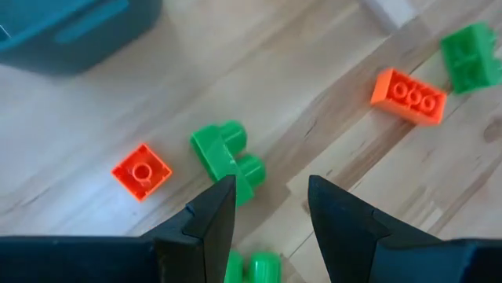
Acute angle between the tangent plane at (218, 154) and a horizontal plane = 3 deg
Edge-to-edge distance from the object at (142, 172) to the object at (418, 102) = 18.9 cm
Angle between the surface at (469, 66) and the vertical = 7 deg
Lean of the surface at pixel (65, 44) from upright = 8 deg
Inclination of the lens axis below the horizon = 78 deg
